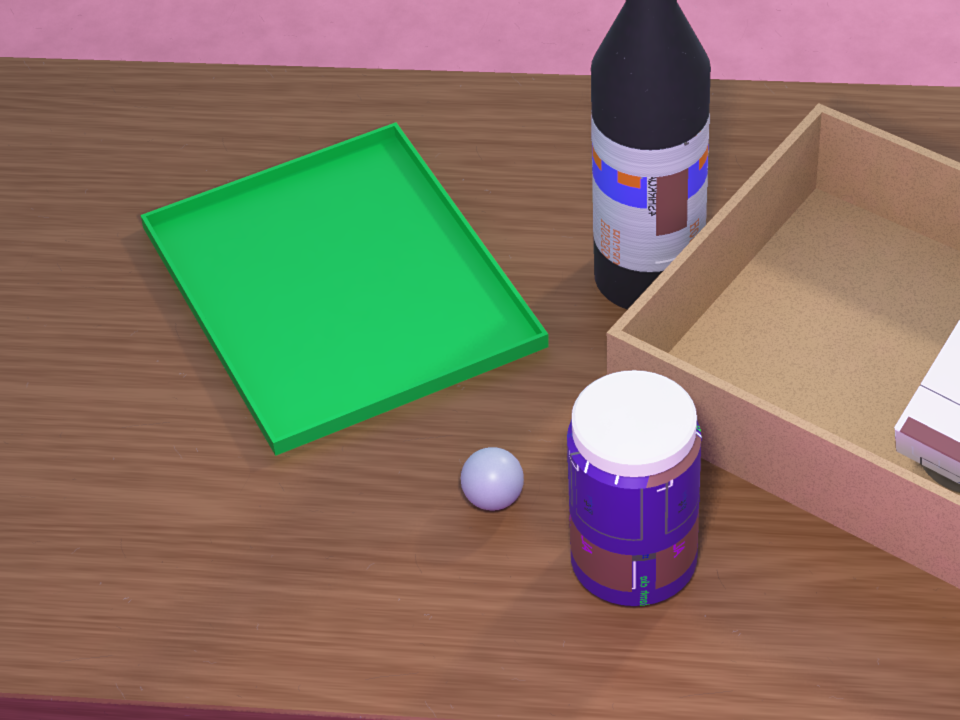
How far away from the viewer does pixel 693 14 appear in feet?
9.873

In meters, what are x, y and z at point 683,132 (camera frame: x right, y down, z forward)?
(0.129, -0.144, 1.528)

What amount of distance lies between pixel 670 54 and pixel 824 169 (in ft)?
0.798

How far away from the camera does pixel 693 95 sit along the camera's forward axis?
59.51 inches

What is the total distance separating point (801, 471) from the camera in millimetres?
1498

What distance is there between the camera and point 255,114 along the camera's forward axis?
179.8 cm

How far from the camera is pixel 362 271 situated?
1.678 meters

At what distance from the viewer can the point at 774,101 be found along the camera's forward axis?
1781mm

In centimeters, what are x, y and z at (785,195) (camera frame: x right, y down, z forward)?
(21.1, -11.4, 167.0)

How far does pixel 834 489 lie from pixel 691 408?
0.460 feet

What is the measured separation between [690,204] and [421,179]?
0.241m

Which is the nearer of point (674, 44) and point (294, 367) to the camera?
point (674, 44)

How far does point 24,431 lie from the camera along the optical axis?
1.597m

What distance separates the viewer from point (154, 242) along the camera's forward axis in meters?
1.700

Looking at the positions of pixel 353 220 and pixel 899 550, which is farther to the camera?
pixel 353 220

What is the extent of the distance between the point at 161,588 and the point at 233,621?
0.177ft

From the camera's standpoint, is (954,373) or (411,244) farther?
(411,244)
